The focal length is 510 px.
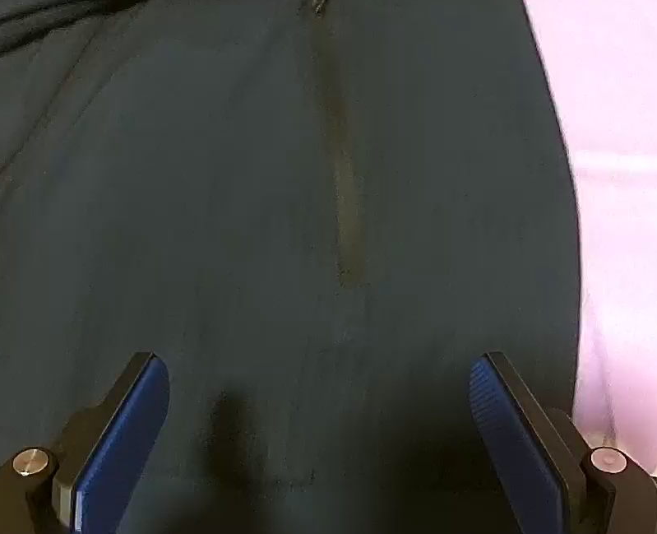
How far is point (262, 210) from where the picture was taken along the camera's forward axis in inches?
7.17

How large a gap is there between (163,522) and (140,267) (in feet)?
0.299

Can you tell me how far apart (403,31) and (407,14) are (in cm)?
1.5

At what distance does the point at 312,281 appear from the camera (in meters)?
0.165

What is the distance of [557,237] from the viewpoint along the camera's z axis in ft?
0.503

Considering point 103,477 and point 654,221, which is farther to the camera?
point 654,221

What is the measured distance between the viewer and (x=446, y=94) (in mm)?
193

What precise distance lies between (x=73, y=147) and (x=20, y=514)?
203 millimetres

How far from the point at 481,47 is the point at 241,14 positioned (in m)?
0.134

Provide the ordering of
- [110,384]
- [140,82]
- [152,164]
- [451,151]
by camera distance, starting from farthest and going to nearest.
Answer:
[140,82] → [152,164] → [451,151] → [110,384]

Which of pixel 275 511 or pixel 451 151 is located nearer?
pixel 275 511

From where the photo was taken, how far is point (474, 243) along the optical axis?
160 millimetres

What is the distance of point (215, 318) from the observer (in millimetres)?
164

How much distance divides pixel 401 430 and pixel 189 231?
0.341ft

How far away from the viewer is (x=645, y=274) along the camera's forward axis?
153 millimetres

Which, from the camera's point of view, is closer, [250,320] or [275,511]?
[275,511]

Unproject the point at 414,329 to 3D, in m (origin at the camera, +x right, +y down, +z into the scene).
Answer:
(0.026, 0.019, 0.151)

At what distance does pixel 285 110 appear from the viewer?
206mm

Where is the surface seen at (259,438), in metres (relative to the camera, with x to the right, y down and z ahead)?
(-0.020, 0.050, 0.142)

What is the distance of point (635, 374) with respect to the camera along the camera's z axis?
13.8 centimetres

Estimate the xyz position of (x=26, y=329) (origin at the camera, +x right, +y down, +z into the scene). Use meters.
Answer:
(-0.118, 0.027, 0.174)

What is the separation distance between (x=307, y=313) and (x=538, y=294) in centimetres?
7.2

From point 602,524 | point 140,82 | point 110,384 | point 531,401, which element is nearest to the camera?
point 602,524
